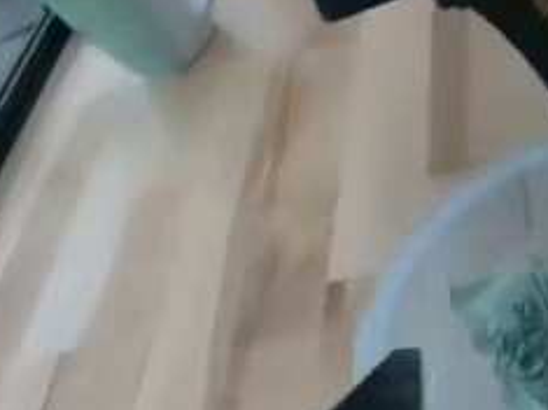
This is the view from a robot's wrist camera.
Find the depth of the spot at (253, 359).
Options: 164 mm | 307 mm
307 mm
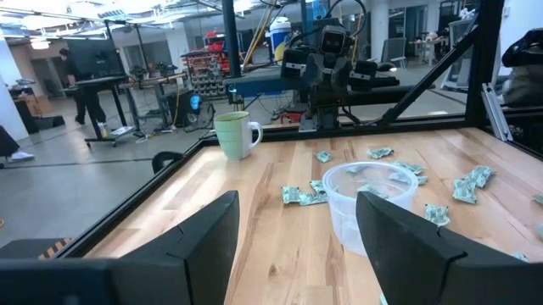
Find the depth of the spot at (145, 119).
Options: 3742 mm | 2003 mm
3742 mm
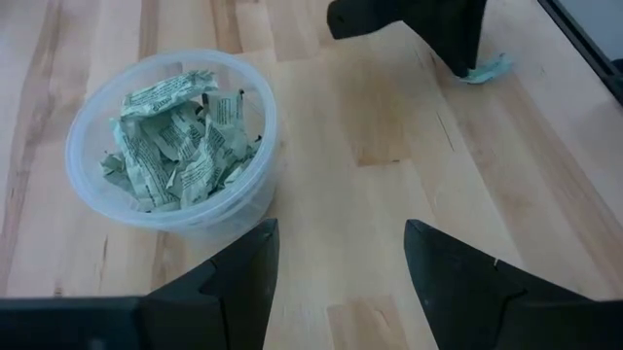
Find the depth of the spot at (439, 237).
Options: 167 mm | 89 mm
89 mm
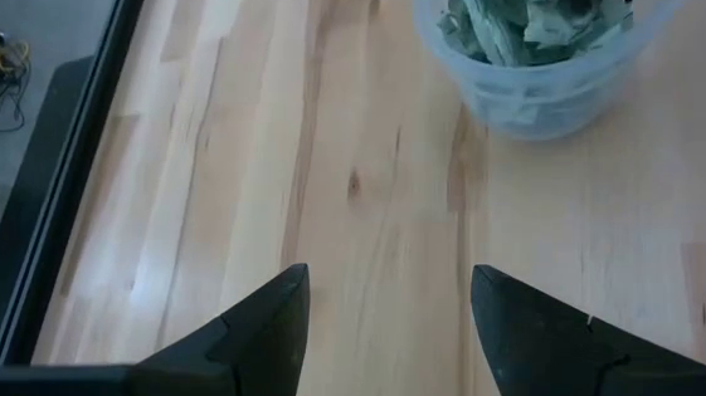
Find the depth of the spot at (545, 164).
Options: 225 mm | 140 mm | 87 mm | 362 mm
225 mm
